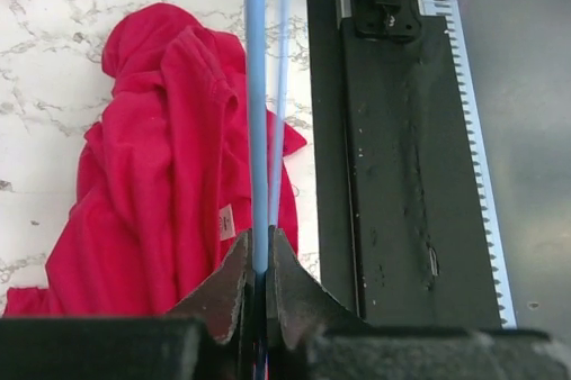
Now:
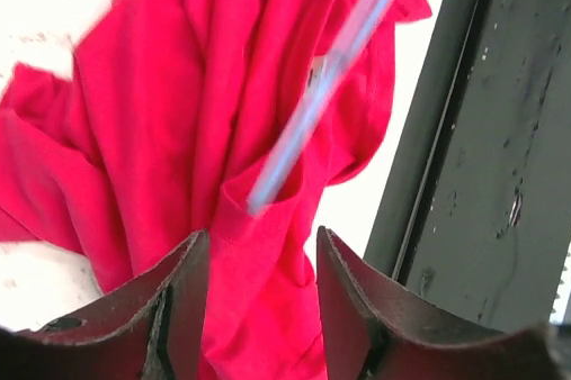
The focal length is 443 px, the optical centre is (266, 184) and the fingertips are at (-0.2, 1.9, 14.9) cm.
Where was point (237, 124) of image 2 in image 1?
[178, 279]
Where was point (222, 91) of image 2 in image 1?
[158, 259]
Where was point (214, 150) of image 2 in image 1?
[166, 303]
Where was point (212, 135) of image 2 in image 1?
[161, 293]
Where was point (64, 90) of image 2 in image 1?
[46, 297]
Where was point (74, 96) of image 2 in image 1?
[52, 298]
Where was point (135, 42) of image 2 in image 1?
[86, 246]
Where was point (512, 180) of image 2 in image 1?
[422, 238]
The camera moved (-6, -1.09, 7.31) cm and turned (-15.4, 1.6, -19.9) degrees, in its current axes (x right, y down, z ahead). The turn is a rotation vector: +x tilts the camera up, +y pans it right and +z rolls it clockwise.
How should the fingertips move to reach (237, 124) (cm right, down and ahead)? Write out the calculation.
Match in image 1: (178, 279)
Lens distortion: small
Without the rotation = (178, 279) rotated by (15.4, -1.6, 19.9) degrees = (160, 124)
Disparity in x = 160 − 237 = -77 px
Pixels from centre = 160 − 266 = -106 px
Depth = (focal length × move right − pixels from centre × move ahead) ÷ disparity = (443 × (-6) − (-106) × 7.31) ÷ (-77) = (-2658 − (-774.86)) ÷ (-77) = -1883.14 ÷ (-77) = 24.5 cm
Right of the camera = (x − centre x) × depth ÷ focal length = (237 − 266) × 24.5 ÷ 443 = -1.6 cm
Down from the camera = (y − centre y) × depth ÷ focal length = (124 − 184) × 24.5 ÷ 443 = -3.3 cm
From the fingertips = (right, down, depth) − fingertips = (-1.6, -3.3, 24.5) − (-0.2, 1.9, 14.9) = (-1.4, -5.2, 9.6) cm
Between the fingers? no
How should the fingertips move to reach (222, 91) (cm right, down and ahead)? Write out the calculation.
Match in image 1: (158, 259)
Lens distortion: small
Without the rotation = (158, 259) rotated by (15.4, -1.6, 19.9) degrees = (146, 98)
Disparity in x = 146 − 222 = -76 px
Pixels from centre = 146 − 266 = -120 px
Depth = (focal length × move right − pixels from centre × move ahead) ÷ disparity = (443 × (-6) − (-120) × 7.31) ÷ (-76) = (-2658 − (-877.2)) ÷ (-76) = -1780.8 ÷ (-76) = 23.4 cm
Right of the camera = (x − centre x) × depth ÷ focal length = (222 − 266) × 23.4 ÷ 443 = -2.3 cm
Down from the camera = (y − centre y) × depth ÷ focal length = (91 − 184) × 23.4 ÷ 443 = -4.9 cm
From the fingertips = (right, down, depth) − fingertips = (-2.3, -4.9, 23.4) − (-0.2, 1.9, 14.9) = (-2.1, -6.8, 8.5) cm
Between the fingers? no
